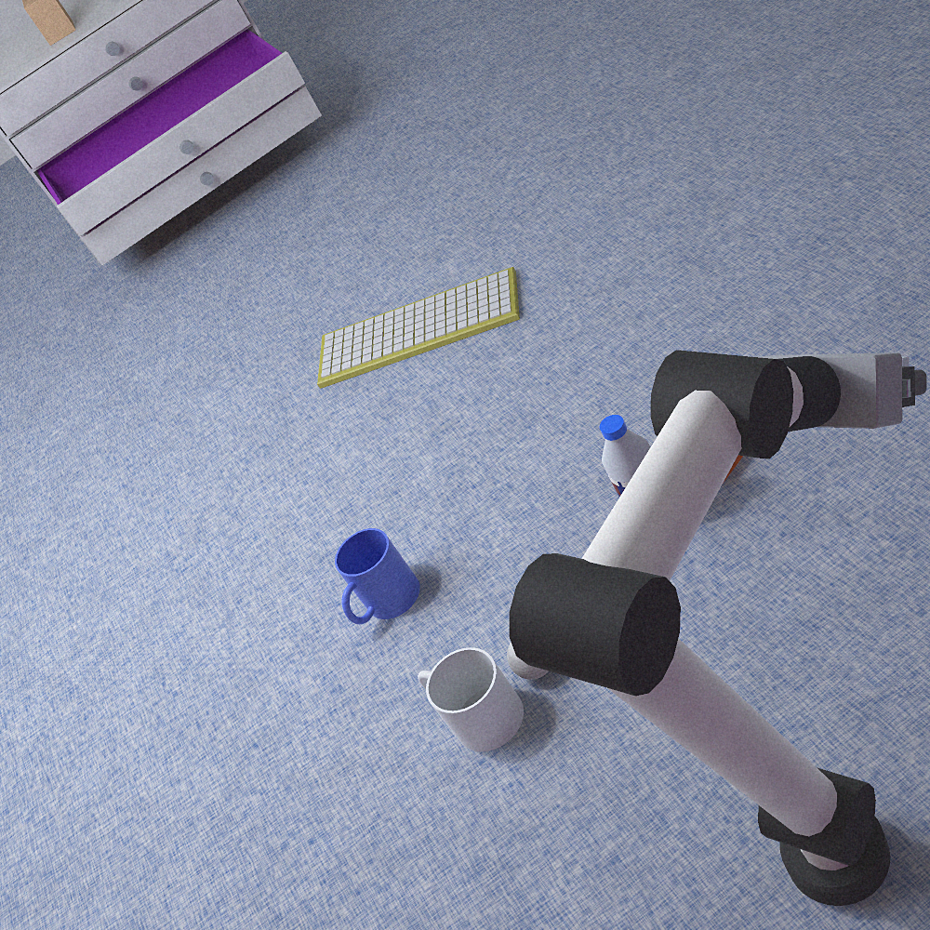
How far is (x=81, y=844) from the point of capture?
5.346 feet

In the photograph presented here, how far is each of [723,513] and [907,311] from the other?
39.1 centimetres

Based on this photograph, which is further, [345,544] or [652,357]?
[652,357]

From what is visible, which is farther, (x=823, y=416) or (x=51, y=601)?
(x=51, y=601)

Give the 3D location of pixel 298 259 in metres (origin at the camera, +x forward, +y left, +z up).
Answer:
(2.414, 0.321, 0.394)

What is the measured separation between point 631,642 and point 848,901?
578 millimetres

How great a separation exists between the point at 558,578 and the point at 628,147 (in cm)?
157.4

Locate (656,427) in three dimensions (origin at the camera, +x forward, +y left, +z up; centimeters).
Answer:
(95.7, -14.6, 2.9)

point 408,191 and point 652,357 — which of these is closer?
point 652,357

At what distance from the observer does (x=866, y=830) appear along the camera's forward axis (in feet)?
3.766

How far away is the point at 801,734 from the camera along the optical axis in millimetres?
1323

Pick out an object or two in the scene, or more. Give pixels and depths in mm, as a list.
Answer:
- mug (464, 689): 1516 mm

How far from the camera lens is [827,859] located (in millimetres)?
1163

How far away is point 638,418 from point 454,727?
0.535m

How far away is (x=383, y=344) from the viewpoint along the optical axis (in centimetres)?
207.9

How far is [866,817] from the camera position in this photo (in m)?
1.143

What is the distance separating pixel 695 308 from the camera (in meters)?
1.849

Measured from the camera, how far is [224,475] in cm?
204.3
